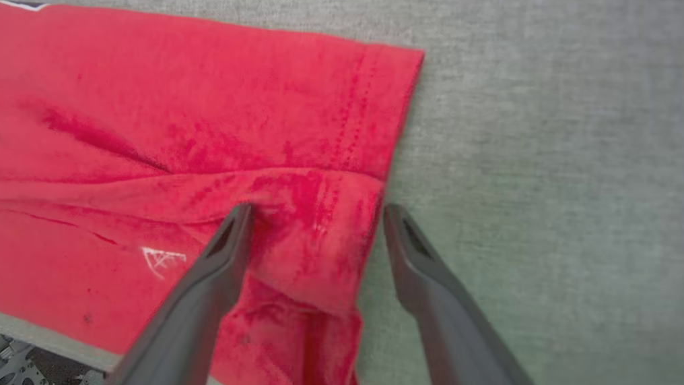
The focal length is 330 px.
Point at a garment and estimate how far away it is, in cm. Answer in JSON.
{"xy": [153, 109], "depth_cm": 12.3}
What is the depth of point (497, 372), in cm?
5.8
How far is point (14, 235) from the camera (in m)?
0.15
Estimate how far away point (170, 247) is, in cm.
12.6
